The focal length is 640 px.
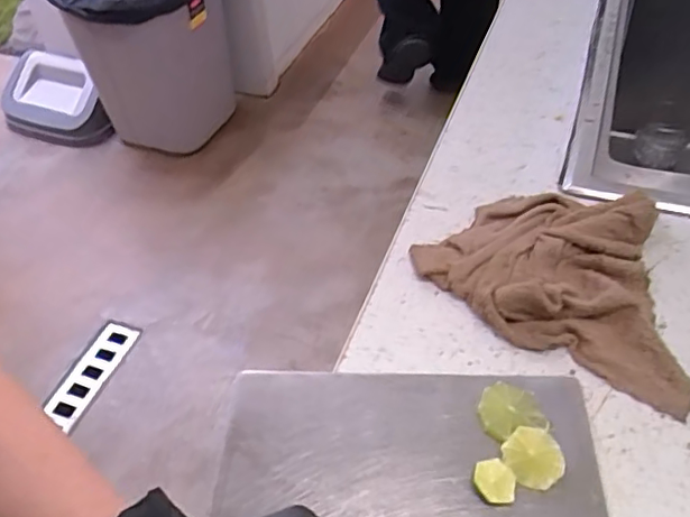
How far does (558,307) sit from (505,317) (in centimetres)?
3.7

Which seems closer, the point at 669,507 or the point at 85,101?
the point at 669,507

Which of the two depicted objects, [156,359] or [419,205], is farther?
[156,359]

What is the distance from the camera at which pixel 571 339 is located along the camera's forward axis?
1.450 feet

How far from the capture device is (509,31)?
746 mm

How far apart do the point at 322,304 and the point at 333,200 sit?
374mm

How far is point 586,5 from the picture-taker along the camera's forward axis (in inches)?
30.55

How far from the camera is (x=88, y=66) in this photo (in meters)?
1.845

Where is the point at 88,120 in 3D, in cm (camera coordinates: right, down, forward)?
(-78.3, -42.1, 196.5)

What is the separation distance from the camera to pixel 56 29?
2.253 metres

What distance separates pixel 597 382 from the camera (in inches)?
16.66

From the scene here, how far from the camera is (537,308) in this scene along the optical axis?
446 millimetres

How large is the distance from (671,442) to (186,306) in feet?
3.965

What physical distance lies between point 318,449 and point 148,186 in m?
1.580

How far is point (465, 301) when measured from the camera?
18.68 inches

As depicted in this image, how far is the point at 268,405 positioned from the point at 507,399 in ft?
0.509

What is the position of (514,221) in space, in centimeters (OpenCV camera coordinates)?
(13.5, -3.0, 51.1)

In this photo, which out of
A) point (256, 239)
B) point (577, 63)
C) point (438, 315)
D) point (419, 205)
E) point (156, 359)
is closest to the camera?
point (438, 315)

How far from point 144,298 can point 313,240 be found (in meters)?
0.426

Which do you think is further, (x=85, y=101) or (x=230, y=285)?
(x=85, y=101)

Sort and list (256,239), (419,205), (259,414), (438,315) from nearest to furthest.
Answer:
(259,414) < (438,315) < (419,205) < (256,239)

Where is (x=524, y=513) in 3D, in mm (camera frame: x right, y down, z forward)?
(102, 144, 366)

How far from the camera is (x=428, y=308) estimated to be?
18.81 inches
